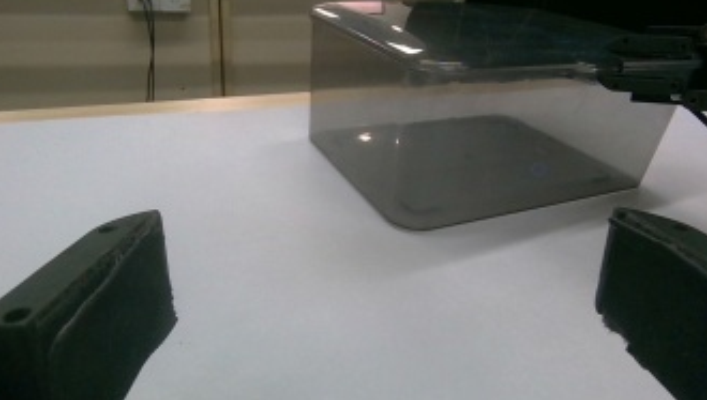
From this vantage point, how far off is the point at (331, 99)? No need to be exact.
33 centimeters
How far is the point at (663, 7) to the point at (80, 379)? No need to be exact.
150 centimeters
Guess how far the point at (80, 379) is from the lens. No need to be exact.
6 centimeters
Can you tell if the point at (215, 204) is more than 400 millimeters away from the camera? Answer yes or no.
no
